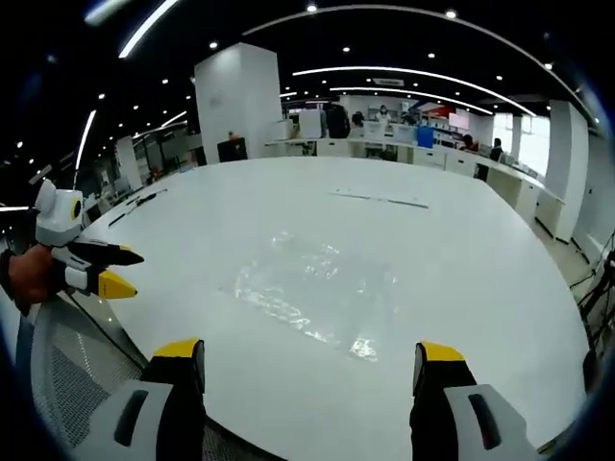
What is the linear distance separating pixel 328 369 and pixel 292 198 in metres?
0.476

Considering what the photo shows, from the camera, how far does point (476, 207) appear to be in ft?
1.567

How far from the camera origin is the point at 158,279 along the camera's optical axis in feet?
1.010

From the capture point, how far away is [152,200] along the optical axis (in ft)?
2.673

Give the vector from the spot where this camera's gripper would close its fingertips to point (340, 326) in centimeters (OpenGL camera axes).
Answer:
(2.7, -4.0, -9.5)

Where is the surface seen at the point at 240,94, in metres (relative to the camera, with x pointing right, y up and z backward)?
(-0.816, 1.820, -1.843)

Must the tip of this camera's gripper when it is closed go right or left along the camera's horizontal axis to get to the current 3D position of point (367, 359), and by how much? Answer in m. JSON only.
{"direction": "right", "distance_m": 0.051}

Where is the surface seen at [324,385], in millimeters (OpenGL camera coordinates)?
(16, -138, -164)

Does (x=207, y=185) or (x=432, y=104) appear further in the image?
(x=432, y=104)

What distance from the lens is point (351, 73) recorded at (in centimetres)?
372.7

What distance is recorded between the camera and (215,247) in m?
0.384

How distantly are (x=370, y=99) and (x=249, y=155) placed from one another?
4.055m

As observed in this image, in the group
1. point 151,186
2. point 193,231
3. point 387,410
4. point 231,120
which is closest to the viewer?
point 387,410

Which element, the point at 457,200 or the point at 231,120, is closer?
the point at 457,200

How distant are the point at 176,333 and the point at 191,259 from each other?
174mm

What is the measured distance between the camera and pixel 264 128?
228.5cm

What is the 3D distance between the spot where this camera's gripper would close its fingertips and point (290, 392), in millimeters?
98

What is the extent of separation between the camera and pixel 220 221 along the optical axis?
48.4 centimetres

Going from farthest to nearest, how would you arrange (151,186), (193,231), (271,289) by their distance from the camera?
(151,186) > (193,231) > (271,289)

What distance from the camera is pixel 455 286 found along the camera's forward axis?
24.6 cm

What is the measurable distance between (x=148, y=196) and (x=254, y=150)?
1696 mm

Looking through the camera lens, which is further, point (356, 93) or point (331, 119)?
point (356, 93)

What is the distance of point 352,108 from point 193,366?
5.722 m

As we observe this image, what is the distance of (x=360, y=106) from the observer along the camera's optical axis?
4253mm

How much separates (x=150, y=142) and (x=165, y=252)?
537.1 centimetres

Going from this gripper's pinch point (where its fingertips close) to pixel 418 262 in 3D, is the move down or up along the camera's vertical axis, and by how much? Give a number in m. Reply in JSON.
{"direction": "up", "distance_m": 0.026}

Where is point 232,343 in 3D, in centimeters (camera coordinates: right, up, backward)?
(-9.0, -11.6, -20.8)
